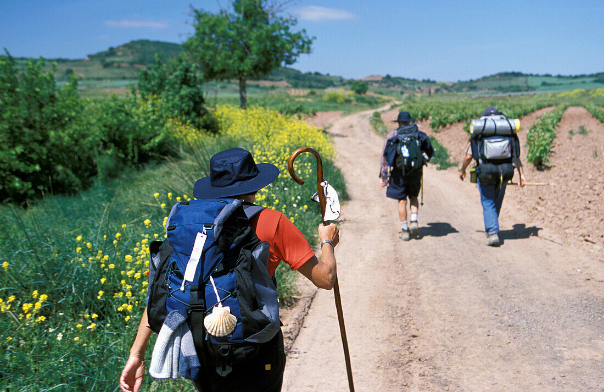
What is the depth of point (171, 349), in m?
1.686
